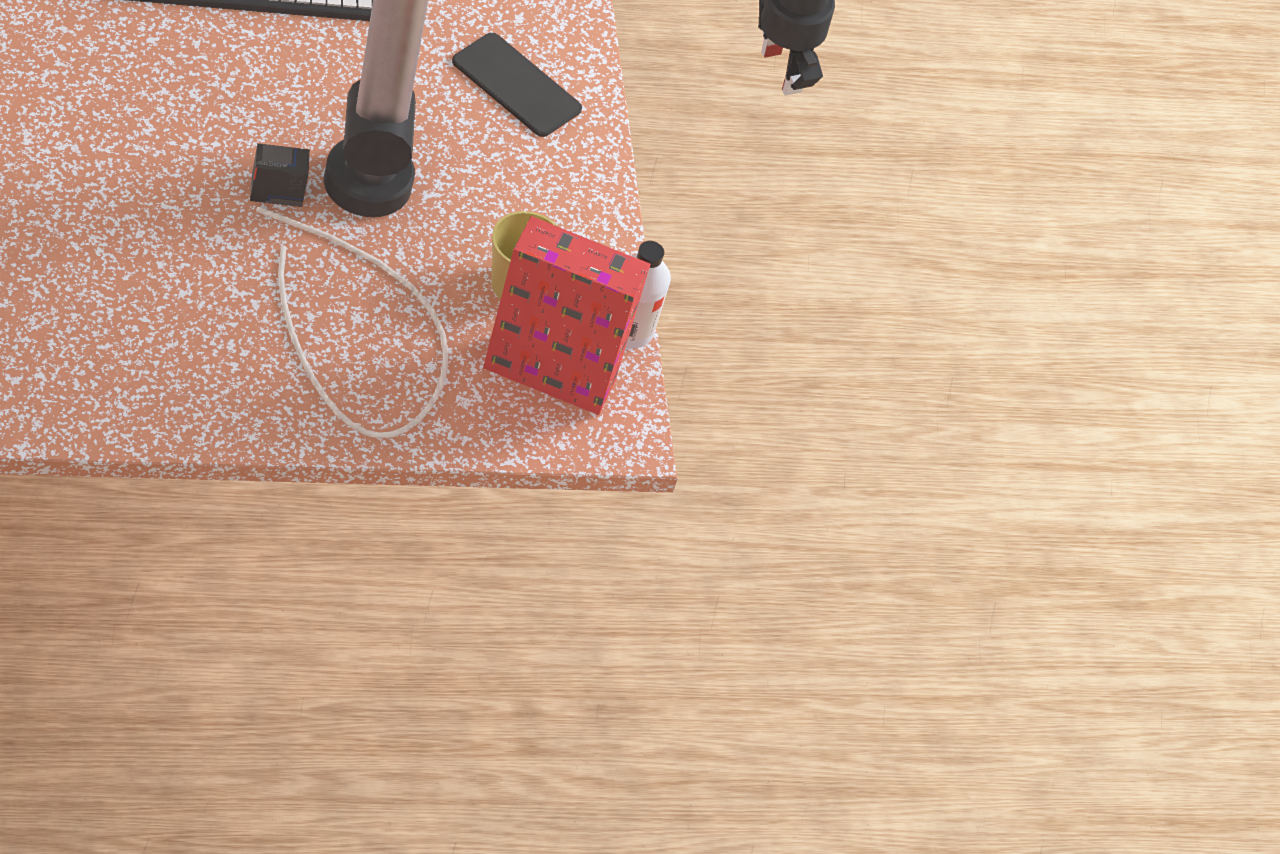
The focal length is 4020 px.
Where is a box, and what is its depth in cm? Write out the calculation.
Position in the image: (279, 175)
Endpoints: (276, 203), (283, 146)
Apparent size = √((283 - 276)² + (203 - 146)²) = 57 px
True size ≈ 6.8 cm
Depth = focal length · true size / apparent size = 4020 · 6.8 / 57 = 479.6 cm
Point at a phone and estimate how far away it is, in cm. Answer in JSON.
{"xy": [517, 84], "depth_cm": 489.6}
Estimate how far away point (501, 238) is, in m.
4.679
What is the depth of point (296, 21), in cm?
490.1
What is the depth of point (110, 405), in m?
4.496
